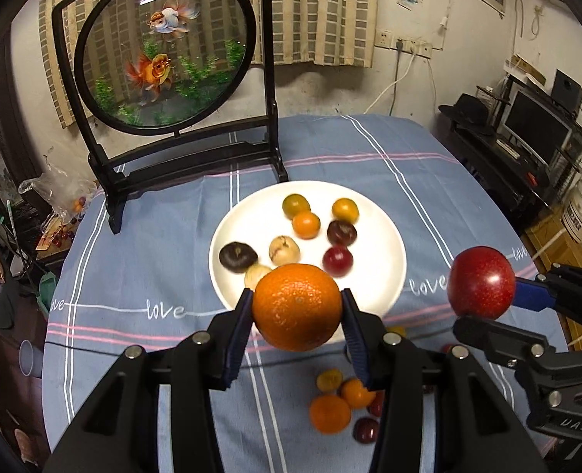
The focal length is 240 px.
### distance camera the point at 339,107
100.8 centimetres.

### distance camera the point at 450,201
37.2 centimetres.

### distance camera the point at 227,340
7.9 centimetres.

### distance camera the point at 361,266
30.6 centimetres.

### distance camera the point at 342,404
18.1 centimetres.

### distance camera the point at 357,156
45.1 centimetres.

